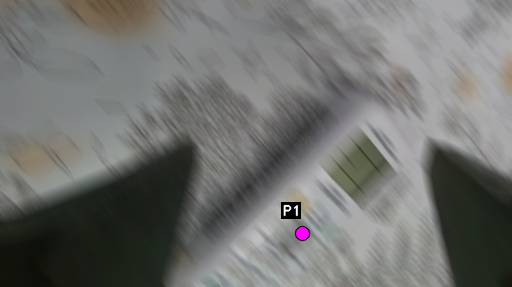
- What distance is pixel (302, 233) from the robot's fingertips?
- 5.7 centimetres
